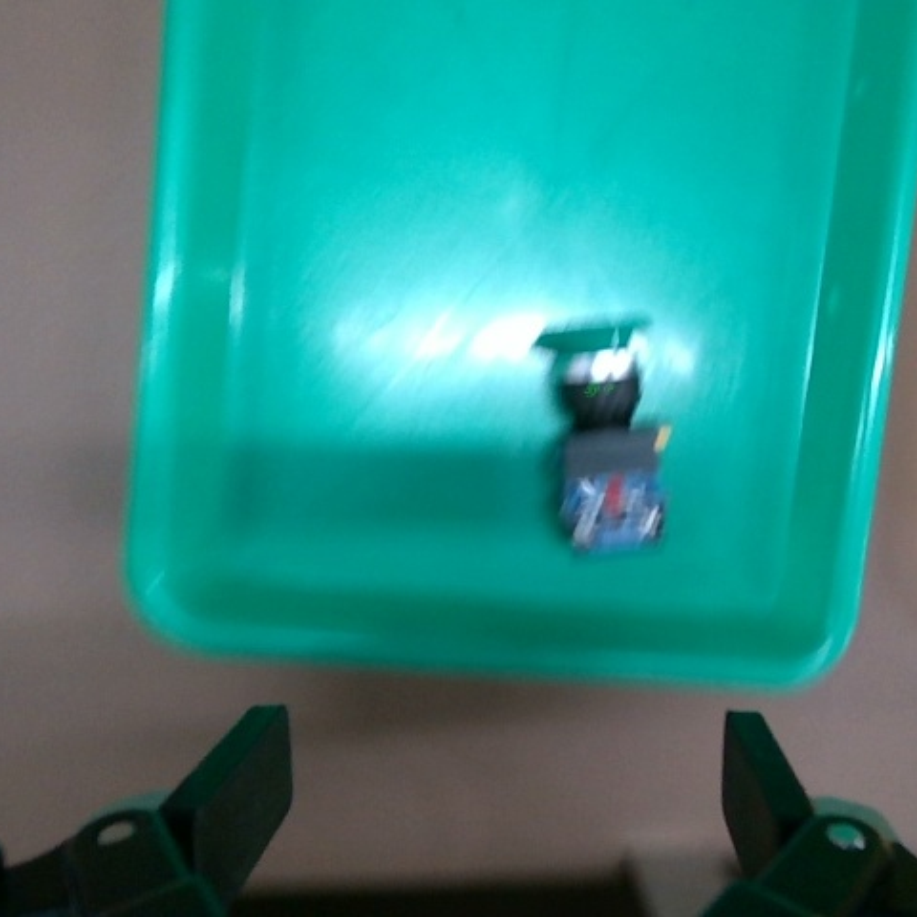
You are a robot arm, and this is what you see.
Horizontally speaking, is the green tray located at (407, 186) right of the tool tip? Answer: no
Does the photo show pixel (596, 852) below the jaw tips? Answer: Yes.
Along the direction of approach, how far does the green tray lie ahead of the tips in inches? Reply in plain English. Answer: Only counting the approach direction, the green tray is forward of the fingertip plane by 4.5 inches.
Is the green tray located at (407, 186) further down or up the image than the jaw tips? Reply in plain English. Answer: The green tray located at (407, 186) is further up in the image.
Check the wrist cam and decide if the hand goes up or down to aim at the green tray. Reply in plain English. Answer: To point straight at the green tray, the robot's hand shifts in its camera picture up.
